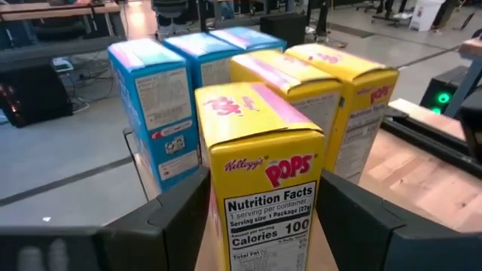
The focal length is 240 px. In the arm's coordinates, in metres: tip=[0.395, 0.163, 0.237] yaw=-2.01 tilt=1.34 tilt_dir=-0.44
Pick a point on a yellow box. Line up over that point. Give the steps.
Yellow box: at (260, 173)
Spot straight below the gripper: (265, 180)
Gap right in the picture ≈ -0.004 m
Gap up in the picture ≈ -0.016 m (as if seen from straight overhead; perspective puts the point's pixel above the landing spot)
Picture right, in the arm's axes = (cos(yaw), sin(yaw)) = (cos(-2.01), sin(-2.01)) = (-0.425, -0.905)
Picture up, in the arm's axes = (-sin(yaw), cos(yaw)) = (0.905, -0.425)
Move = gap right · picture right + gap up · picture up = -0.004 · (-0.425, -0.905) + (-0.016) · (0.905, -0.425) = (-0.013, 0.010) m
Goal = tip + move = (0.395, 0.163) + (-0.013, 0.010) = (0.382, 0.173) m
Length of the move = √((-0.013)² + 0.010²) = 0.016 m
Already lined up (within 0.02 m)? 0.016 < 0.02, so yes
